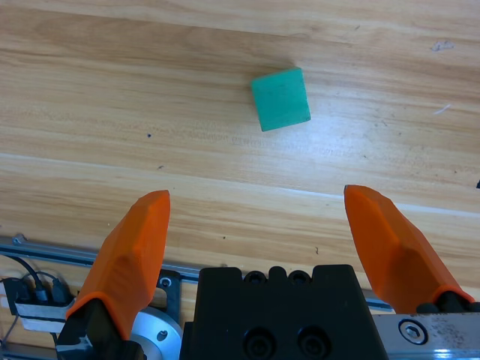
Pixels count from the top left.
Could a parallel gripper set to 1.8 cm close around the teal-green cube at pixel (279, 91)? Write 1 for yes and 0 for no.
0
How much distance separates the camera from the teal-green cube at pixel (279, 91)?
23 cm
